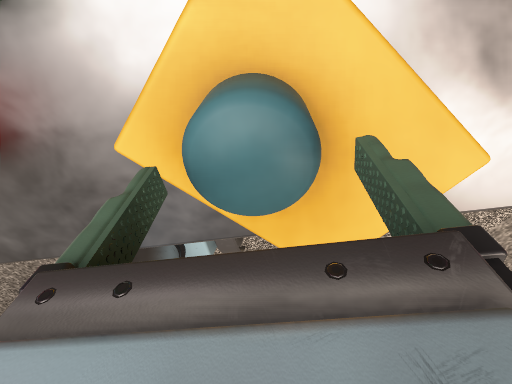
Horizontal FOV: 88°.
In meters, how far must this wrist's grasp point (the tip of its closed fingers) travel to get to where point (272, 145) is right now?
0.017

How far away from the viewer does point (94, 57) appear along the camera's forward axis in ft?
0.618

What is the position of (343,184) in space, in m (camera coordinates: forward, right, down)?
(0.221, 0.072, -0.006)

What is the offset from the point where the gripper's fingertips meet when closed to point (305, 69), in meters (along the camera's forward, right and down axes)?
(0.020, 0.033, -0.065)

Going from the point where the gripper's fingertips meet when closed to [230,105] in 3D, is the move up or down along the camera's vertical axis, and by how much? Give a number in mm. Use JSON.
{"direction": "up", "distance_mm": 31}

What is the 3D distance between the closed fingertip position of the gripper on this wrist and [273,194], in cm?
2.2

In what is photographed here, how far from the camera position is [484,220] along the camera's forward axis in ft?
4.170

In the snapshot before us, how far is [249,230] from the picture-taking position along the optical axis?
0.276 m

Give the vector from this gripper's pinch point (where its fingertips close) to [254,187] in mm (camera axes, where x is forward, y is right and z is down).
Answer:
(7, 0, 11)

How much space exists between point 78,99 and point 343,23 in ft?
0.644

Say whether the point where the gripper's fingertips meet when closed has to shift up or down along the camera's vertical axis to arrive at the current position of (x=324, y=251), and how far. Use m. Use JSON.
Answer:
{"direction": "down", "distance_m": 0.028}

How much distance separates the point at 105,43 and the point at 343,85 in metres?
0.165

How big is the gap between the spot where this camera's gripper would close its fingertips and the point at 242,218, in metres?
0.100

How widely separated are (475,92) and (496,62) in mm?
21

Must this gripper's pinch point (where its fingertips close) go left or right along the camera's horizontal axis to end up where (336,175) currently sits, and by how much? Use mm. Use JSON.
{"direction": "right", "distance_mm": 66}

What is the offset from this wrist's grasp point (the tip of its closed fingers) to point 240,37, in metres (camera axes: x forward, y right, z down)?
(0.011, -0.009, -0.081)

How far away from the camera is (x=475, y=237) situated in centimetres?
7.3

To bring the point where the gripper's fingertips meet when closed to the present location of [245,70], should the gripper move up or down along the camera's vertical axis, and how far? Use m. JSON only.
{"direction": "up", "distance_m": 0.065}

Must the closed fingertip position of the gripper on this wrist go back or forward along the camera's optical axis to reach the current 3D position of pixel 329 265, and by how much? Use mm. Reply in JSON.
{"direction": "back", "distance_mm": 93}

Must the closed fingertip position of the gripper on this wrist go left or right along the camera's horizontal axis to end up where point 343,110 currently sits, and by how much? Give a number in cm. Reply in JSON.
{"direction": "right", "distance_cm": 6.2}
